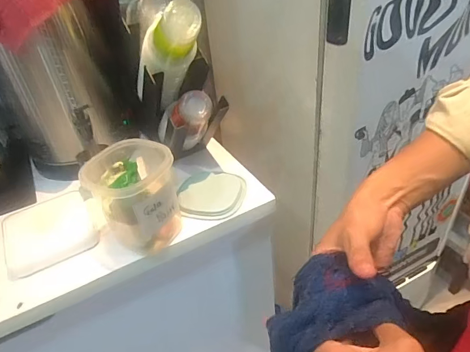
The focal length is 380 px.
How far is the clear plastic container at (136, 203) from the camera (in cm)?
65.0
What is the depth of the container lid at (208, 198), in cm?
75.1
